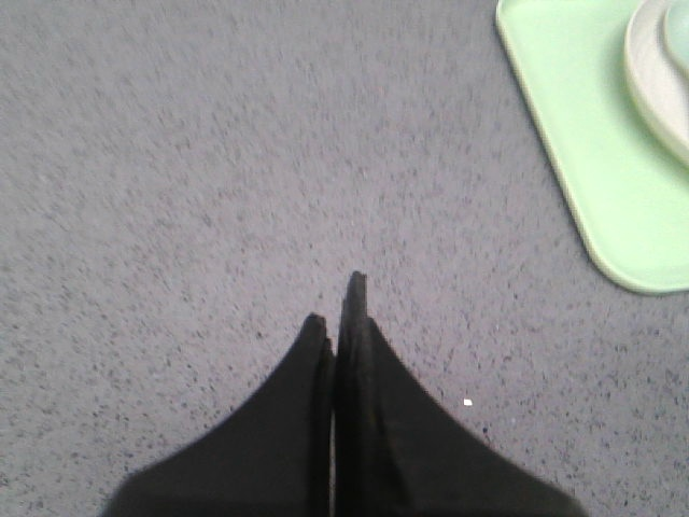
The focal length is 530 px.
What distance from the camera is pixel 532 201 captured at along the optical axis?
1.130ft

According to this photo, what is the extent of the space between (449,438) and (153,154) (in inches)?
12.86

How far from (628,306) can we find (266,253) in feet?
0.700

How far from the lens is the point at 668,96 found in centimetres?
38.1

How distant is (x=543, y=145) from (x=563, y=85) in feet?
0.204

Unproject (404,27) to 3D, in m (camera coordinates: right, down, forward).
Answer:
(0.047, -0.165, 0.424)

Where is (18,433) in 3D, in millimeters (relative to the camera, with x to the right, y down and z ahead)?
(-160, 97, 260)

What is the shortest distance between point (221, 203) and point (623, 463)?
264 millimetres

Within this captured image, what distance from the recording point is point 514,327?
0.299m

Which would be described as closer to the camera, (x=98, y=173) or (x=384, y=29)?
(x=98, y=173)

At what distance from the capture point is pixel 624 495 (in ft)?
0.837

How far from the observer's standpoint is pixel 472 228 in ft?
1.088

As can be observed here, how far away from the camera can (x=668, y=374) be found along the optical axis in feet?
0.944

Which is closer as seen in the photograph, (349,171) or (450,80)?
(349,171)

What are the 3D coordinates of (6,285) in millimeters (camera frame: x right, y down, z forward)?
(-191, 29, 300)

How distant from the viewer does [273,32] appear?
0.415 meters

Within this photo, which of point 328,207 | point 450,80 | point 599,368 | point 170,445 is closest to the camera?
point 170,445

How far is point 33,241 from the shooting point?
31.5 centimetres

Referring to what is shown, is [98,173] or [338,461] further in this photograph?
[98,173]

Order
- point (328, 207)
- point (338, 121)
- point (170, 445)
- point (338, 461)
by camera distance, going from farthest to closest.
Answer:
1. point (338, 121)
2. point (328, 207)
3. point (170, 445)
4. point (338, 461)

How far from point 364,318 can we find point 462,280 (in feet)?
0.698

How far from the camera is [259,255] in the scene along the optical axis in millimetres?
316

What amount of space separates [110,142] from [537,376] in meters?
0.303
